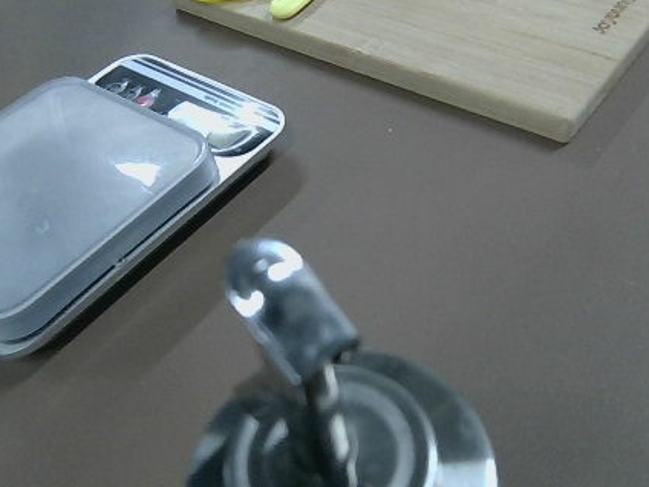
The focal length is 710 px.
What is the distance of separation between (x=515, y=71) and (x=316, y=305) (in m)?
0.367

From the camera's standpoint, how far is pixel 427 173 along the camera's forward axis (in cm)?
39.5

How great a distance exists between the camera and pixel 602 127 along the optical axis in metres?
0.399

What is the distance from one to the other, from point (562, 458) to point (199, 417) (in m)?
0.154

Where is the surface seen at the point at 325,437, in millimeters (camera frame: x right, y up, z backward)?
(0, -28, -103)

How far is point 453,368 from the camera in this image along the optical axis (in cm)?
30.9

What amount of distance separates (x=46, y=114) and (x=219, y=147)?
106mm

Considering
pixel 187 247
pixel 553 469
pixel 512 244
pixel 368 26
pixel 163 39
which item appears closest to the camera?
pixel 553 469

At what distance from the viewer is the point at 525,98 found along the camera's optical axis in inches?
15.76

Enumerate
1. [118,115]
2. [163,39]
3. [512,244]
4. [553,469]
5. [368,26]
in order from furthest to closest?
1. [163,39]
2. [368,26]
3. [118,115]
4. [512,244]
5. [553,469]

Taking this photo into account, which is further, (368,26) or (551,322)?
(368,26)

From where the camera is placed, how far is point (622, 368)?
0.297 metres

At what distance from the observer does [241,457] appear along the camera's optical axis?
11.3 centimetres

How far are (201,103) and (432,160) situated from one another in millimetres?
144

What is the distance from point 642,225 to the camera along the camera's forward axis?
0.347 meters

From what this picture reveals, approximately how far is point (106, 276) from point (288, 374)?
0.919 feet

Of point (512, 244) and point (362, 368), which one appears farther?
point (512, 244)

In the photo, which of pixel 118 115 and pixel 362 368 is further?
pixel 118 115

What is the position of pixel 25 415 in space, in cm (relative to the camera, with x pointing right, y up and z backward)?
(-13.6, -7.9, -32.5)

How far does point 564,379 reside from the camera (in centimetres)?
29.8

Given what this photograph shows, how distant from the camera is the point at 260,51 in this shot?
50.2 cm

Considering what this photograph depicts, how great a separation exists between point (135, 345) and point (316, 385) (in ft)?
0.881

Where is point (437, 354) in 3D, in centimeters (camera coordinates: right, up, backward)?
(5.1, -5.0, -31.5)
